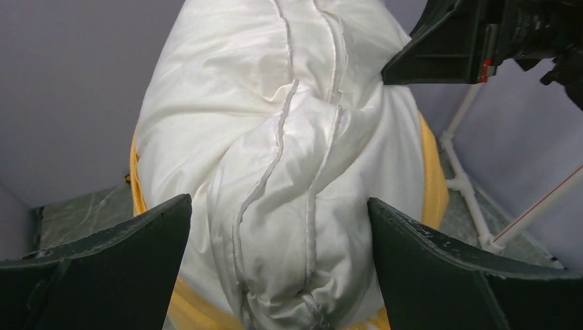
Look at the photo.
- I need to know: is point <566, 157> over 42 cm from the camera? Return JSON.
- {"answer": true}
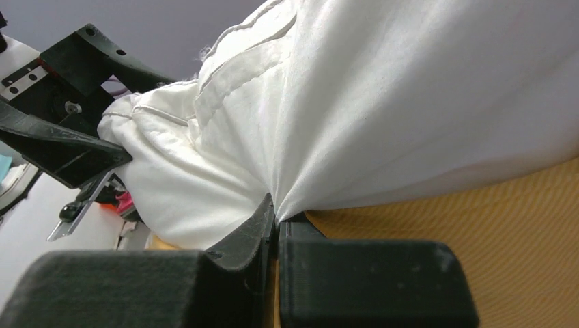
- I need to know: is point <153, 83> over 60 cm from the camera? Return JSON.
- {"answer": false}
